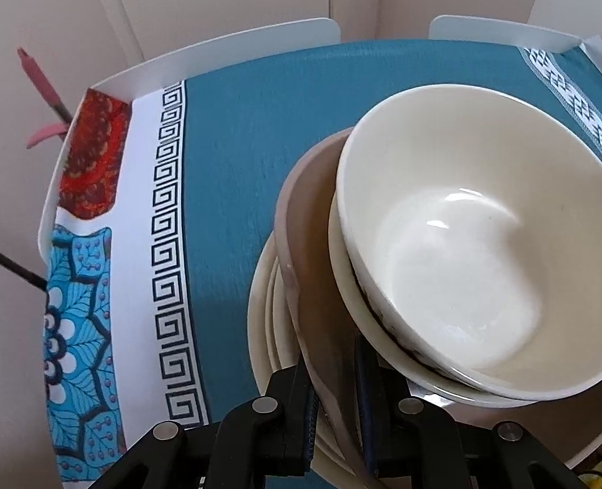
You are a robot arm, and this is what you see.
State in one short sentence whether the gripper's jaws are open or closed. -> The gripper's jaws are open, with a gap between them.
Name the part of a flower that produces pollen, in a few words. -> The anther, on the stamen
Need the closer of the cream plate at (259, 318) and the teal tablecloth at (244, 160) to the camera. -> the cream plate
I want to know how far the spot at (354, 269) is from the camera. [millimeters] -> 84 mm
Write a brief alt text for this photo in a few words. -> Gripper reaching toward stacked dishes on a table
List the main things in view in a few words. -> Bowls, plates, patterned tablecloth, black gripper
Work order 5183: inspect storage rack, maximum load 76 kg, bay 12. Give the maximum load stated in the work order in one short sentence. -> The maximum load is 76 kg.
